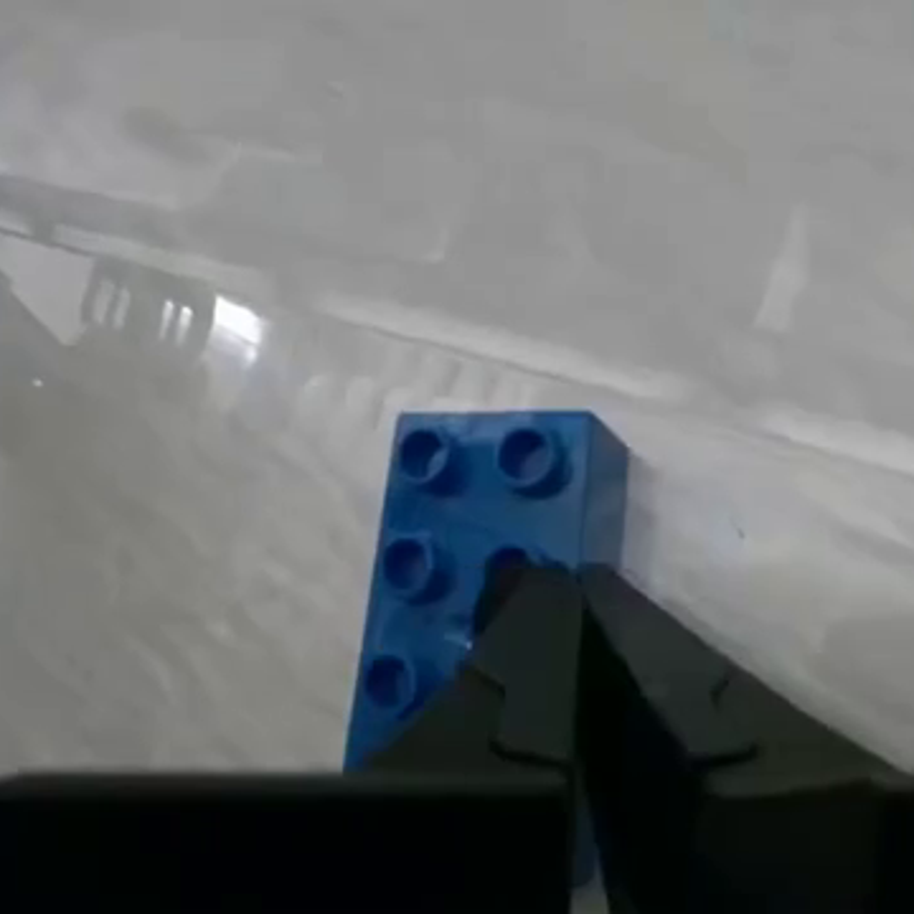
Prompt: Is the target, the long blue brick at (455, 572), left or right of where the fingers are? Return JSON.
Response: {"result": "left"}

